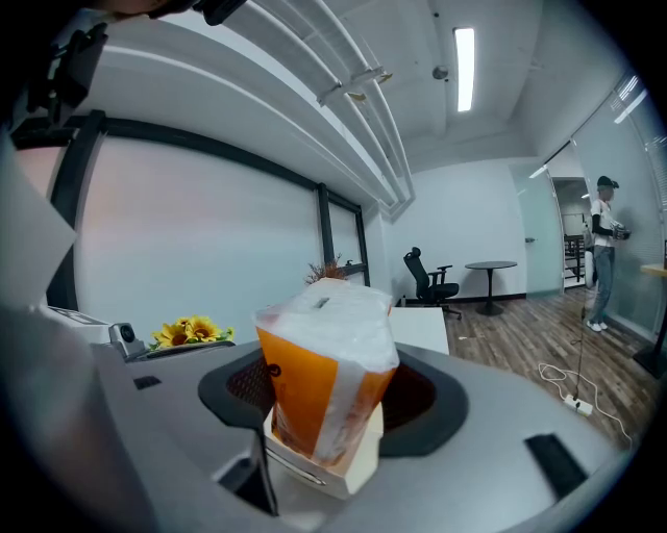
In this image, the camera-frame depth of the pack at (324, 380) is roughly 7 cm.
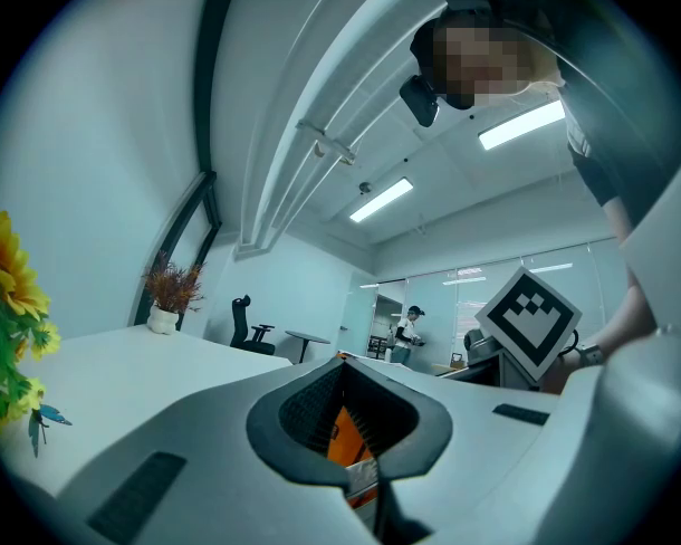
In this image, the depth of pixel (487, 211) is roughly 248 cm.
